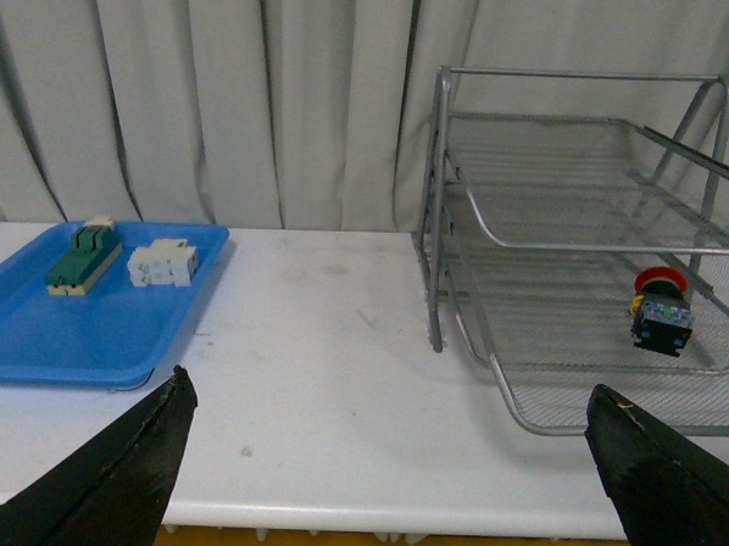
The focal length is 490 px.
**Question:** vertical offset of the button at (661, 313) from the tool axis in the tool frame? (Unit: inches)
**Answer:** 5.5 down

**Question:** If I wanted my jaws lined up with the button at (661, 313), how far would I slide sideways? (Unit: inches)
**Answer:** 9.5 to the right

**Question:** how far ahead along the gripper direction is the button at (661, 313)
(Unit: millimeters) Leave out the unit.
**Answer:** 231

